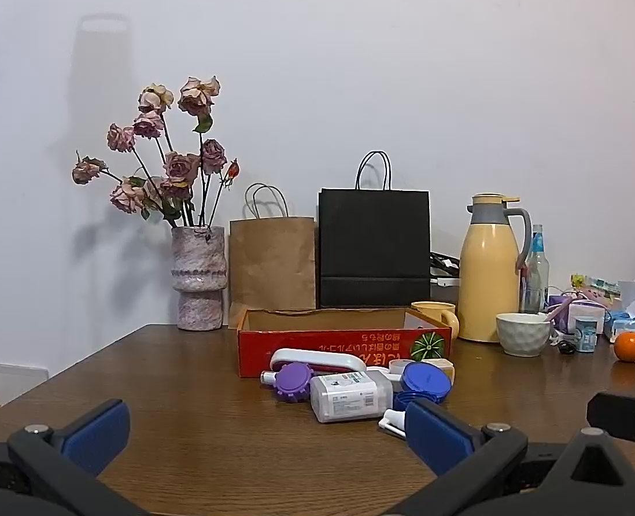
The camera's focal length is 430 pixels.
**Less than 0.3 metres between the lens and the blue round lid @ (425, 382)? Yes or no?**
no

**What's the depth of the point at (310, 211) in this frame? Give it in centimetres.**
107.8 centimetres

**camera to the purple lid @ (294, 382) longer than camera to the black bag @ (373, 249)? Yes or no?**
no

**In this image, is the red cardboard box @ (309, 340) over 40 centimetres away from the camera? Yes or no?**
yes

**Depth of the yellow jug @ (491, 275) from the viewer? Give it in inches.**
33.5 inches

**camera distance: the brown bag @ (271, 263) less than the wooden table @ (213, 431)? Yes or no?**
no

